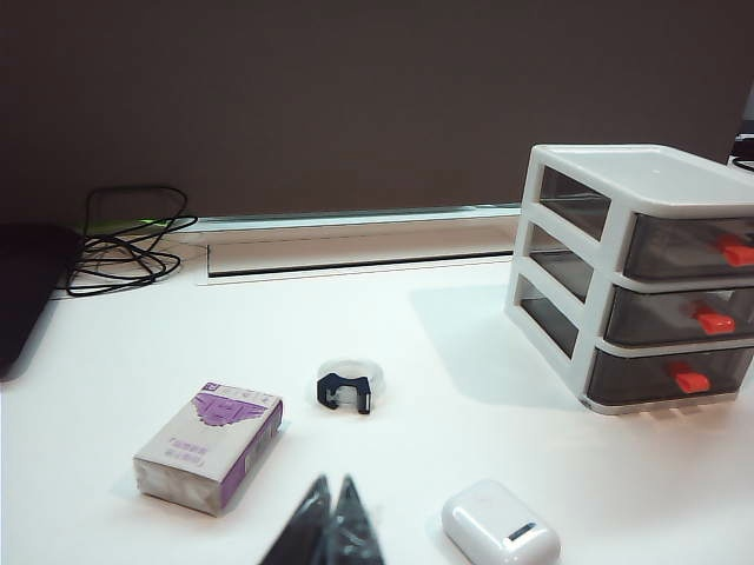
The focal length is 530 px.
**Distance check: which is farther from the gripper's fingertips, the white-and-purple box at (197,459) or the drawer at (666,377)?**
The drawer.

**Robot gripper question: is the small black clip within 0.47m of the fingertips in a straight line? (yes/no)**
Yes.

